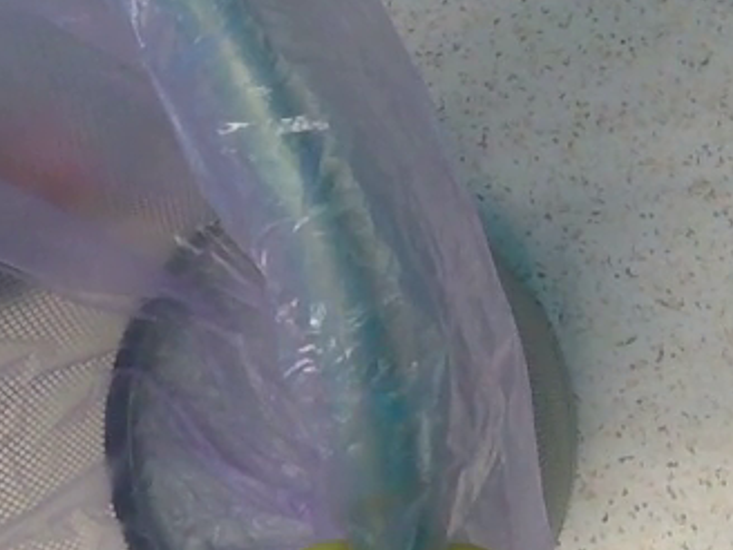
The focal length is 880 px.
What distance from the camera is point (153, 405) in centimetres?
32.2

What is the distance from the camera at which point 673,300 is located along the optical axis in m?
0.341

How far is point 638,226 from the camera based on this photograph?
34.9 centimetres

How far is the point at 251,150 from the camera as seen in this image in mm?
89

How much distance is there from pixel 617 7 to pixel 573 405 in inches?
6.53

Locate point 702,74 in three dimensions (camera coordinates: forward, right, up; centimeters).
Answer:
(34.5, 13.5, 8.0)

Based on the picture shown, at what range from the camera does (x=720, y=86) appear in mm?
342

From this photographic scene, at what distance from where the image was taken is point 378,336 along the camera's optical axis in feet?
0.284

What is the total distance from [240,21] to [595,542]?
0.299m

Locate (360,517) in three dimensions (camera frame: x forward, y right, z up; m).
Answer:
(0.083, 0.000, -0.023)

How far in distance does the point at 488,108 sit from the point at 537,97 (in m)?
0.022

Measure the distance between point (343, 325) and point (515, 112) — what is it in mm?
303

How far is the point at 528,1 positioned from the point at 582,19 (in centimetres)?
2.5

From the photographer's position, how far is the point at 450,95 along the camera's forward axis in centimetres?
38.3

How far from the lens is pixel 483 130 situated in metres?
0.377

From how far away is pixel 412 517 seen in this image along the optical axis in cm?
8.4

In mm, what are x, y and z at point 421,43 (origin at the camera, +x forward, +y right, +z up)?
(391, 25, 104)
